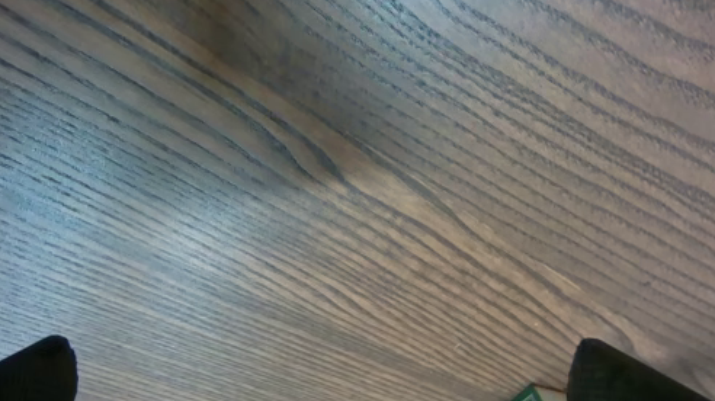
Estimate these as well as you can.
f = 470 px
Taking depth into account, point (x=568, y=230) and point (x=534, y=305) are 43 mm apart.
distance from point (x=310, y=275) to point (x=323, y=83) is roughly 75 mm
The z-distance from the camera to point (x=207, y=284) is 171 mm.
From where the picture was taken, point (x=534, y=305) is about 220 mm away.
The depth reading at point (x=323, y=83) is 139 mm.
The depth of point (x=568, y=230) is 197 mm.
